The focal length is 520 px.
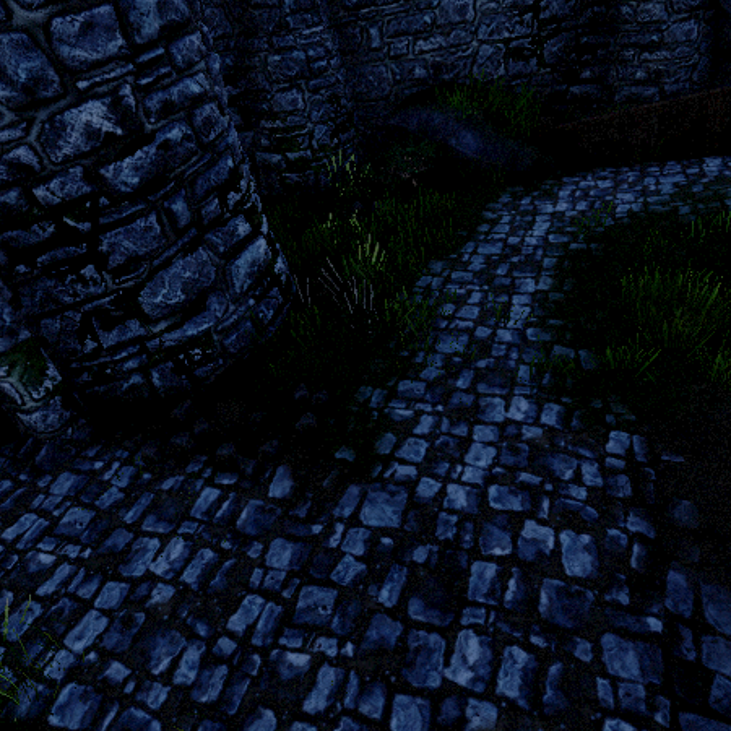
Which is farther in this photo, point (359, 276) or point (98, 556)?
point (359, 276)

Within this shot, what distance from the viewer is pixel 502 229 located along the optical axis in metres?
9.40

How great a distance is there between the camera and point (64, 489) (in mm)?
5591

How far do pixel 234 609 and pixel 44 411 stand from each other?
3.27 metres

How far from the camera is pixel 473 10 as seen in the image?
11.7 meters

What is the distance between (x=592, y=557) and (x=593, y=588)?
27 cm

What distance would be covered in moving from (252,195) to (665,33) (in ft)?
33.1

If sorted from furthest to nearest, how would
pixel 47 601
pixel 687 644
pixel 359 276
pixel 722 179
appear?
pixel 722 179
pixel 359 276
pixel 47 601
pixel 687 644

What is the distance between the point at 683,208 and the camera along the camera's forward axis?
8690 mm

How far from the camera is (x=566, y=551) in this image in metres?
4.39

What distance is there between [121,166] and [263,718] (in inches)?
205

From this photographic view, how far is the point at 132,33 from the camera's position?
515 centimetres

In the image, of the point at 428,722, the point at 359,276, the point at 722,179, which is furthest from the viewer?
the point at 722,179

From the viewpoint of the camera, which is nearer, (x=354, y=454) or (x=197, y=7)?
(x=354, y=454)

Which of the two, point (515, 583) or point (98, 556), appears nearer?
point (515, 583)

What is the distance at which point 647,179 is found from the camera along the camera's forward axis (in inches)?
397

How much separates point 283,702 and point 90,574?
7.43ft

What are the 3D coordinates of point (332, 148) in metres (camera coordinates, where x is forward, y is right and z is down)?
(11.45, -0.76, -4.80)

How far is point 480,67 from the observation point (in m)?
12.5

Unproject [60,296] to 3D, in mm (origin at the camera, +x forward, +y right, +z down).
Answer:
(5660, -3419, -774)

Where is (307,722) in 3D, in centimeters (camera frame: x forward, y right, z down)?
(364, -41, 250)

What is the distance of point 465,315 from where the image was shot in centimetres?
742

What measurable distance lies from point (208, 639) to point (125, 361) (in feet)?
11.6
